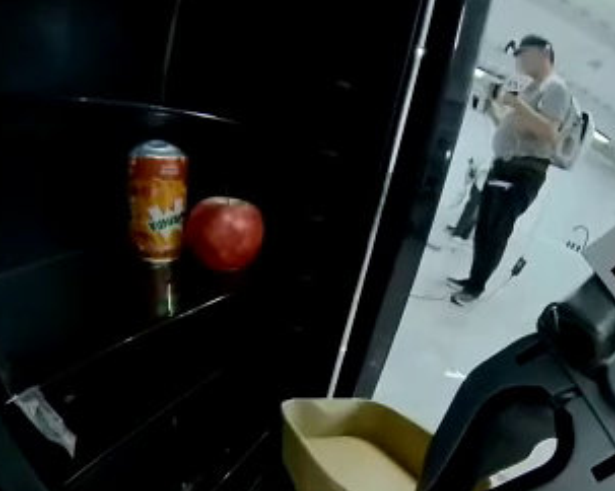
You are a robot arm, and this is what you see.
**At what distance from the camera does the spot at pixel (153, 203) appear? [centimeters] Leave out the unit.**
29.1

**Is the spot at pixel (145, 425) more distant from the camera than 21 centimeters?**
yep

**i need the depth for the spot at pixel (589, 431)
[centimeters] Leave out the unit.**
7.7

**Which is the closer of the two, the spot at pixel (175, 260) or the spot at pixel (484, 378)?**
spot at pixel (484, 378)

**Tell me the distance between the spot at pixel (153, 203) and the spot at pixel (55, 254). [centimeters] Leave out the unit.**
14.1

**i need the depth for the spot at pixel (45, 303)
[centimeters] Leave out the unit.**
29.8

